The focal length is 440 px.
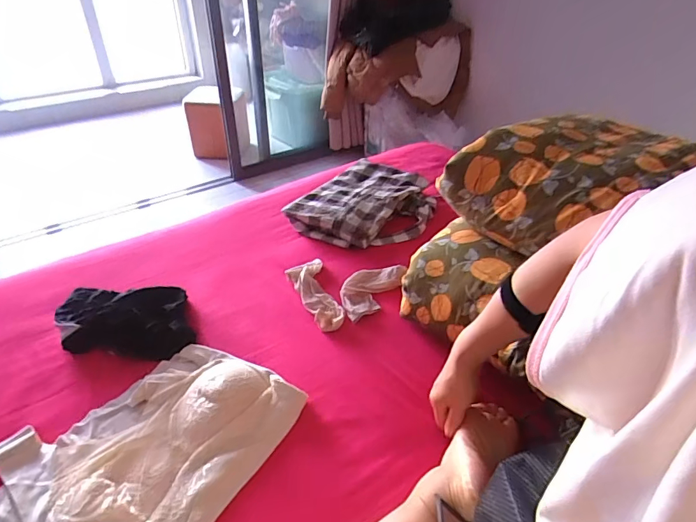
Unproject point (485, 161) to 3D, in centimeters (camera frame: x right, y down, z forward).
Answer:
(19.7, -14.2, 63.3)

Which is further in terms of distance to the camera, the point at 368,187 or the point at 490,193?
the point at 368,187

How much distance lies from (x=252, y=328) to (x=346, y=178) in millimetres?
479

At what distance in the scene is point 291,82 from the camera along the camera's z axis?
228.7cm

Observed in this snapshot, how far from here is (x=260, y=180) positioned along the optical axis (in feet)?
6.721

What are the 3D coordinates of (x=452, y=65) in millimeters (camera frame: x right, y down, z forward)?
(490, -914, 2075)

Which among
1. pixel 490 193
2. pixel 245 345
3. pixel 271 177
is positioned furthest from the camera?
pixel 271 177

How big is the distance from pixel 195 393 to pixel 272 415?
110 millimetres

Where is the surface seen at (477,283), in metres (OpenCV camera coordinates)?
(0.180, 0.032, 0.620)

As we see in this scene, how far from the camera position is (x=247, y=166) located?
209.3 cm

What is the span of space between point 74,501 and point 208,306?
334 millimetres

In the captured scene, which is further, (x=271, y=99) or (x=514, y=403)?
(x=271, y=99)

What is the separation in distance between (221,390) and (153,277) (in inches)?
12.94

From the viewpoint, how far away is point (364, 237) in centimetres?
87.8

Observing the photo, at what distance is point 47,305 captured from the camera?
2.492 ft

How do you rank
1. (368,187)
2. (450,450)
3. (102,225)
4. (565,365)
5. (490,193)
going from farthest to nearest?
(102,225), (368,187), (490,193), (450,450), (565,365)

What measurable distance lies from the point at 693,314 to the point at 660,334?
0.033m

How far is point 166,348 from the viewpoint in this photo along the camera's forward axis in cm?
68.9

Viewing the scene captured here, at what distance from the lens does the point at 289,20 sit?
83.97 inches

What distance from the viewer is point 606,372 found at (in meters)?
0.298

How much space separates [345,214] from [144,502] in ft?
1.956

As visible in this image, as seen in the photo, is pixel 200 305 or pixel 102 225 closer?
pixel 200 305

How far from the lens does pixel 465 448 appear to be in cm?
52.5
